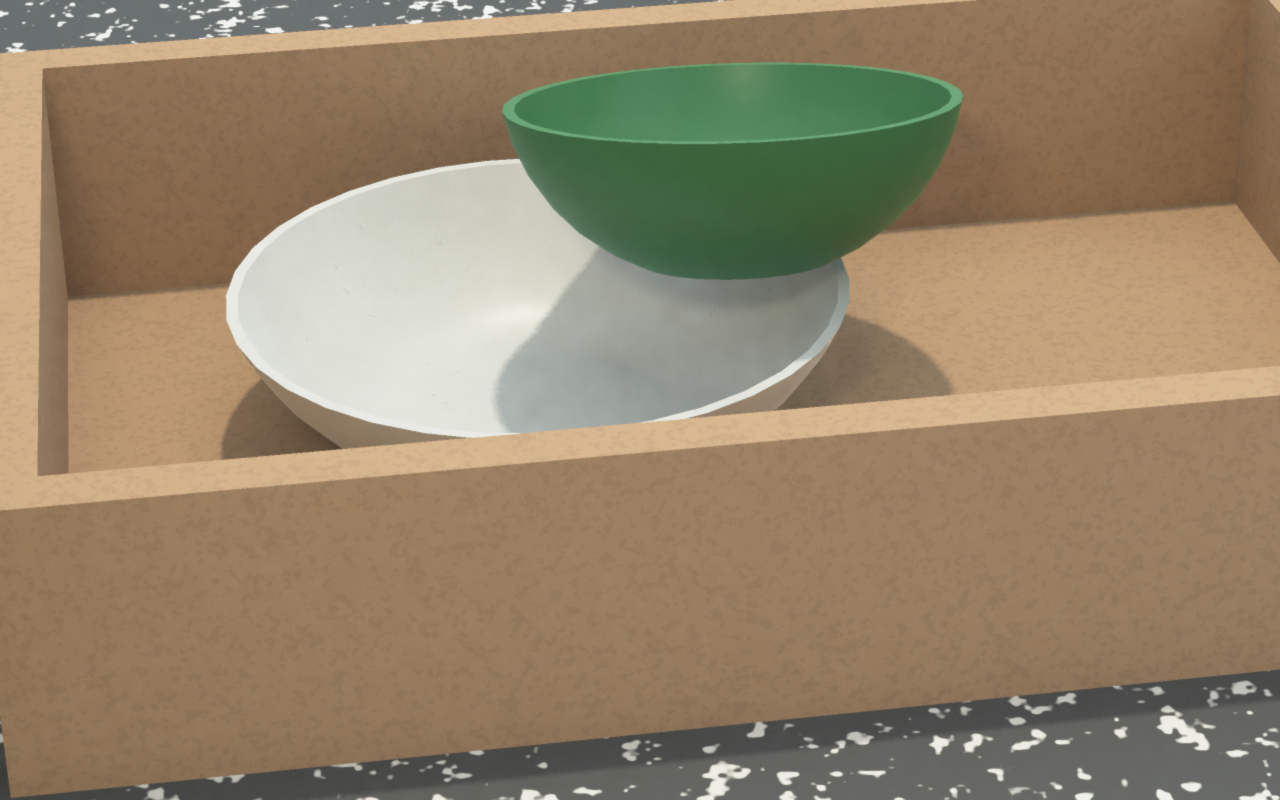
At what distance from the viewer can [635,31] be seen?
941 millimetres

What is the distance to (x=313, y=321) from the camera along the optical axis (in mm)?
889

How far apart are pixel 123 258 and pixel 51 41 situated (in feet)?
0.682

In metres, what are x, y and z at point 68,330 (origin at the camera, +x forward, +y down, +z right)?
(0.934, -0.020, -0.164)

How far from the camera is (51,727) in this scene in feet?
2.399

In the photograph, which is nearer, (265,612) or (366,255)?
(265,612)

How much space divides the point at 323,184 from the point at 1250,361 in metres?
0.270

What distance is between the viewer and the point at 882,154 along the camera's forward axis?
81.3cm

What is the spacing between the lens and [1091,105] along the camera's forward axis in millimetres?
975

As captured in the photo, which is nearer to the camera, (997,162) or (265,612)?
(265,612)

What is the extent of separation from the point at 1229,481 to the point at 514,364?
0.231 meters

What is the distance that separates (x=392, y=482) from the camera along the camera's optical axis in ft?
2.346

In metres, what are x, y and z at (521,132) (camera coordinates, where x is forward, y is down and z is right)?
(0.834, -0.068, -0.030)

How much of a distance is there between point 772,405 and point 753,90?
12.5 cm

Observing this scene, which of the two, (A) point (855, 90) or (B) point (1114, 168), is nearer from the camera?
(A) point (855, 90)

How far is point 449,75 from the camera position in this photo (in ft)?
3.078

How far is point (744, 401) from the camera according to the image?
806 mm
